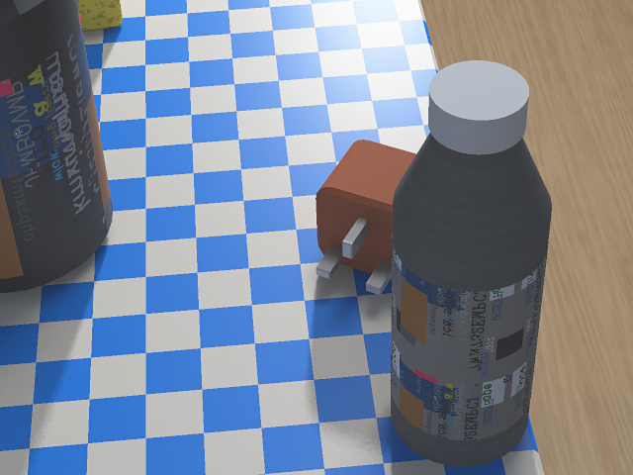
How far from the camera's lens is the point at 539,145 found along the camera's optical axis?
2.024 meters

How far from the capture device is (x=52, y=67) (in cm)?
51.7

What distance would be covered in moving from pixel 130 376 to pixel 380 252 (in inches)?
4.38

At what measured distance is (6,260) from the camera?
0.558 metres

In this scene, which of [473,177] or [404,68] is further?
[404,68]

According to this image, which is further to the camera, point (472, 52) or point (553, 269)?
point (472, 52)

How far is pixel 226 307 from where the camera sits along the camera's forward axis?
56.8 centimetres

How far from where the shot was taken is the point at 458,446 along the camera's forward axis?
498 mm

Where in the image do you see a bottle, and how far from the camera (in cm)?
[468, 271], 43.9 cm

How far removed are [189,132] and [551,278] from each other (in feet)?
4.043

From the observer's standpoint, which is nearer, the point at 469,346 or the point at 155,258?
the point at 469,346

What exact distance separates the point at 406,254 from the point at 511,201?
1.57 inches

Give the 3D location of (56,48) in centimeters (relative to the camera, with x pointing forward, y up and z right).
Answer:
(51.5, 6.9, -9.5)

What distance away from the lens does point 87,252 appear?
1.904 ft

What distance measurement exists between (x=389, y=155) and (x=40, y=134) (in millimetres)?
140

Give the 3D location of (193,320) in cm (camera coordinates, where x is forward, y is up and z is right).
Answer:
(56.3, -3.3, -4.9)

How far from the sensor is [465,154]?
42.4 cm

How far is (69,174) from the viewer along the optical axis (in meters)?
0.550
